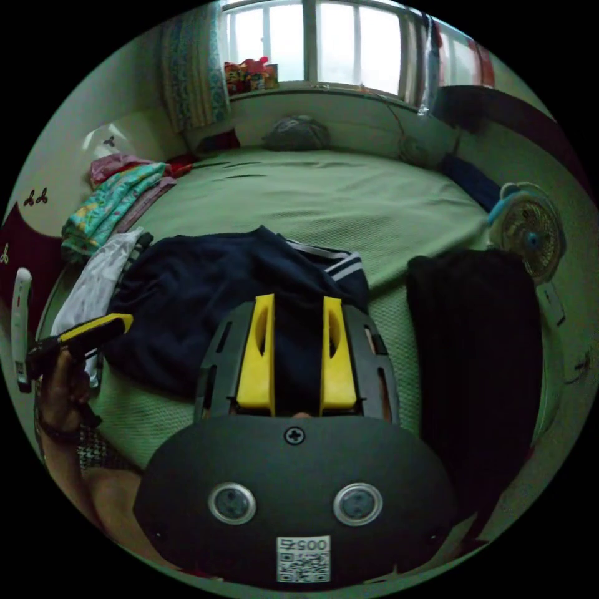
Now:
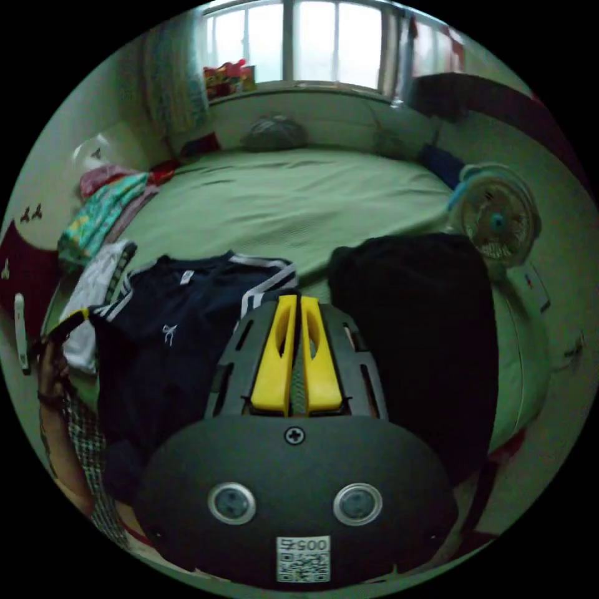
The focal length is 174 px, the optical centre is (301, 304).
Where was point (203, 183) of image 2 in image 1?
[226, 176]
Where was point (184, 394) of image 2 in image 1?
hidden
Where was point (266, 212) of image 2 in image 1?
[310, 209]
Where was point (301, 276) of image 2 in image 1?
[372, 286]
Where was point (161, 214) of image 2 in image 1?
[180, 206]
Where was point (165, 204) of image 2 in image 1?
[183, 197]
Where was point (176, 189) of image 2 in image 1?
[195, 182]
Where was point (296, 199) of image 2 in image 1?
[340, 199]
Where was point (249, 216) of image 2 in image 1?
[291, 212]
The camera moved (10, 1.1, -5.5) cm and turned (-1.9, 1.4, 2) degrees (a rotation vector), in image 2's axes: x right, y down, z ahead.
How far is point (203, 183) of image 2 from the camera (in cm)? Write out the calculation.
Same point in image 1: (226, 176)
Lens distortion: too large to triangulate
Depth by eye ≈ 60.1 cm
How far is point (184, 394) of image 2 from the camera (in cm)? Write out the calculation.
Same point in image 1: hidden, so can't triangulate
Depth by eye ≈ 21.3 cm
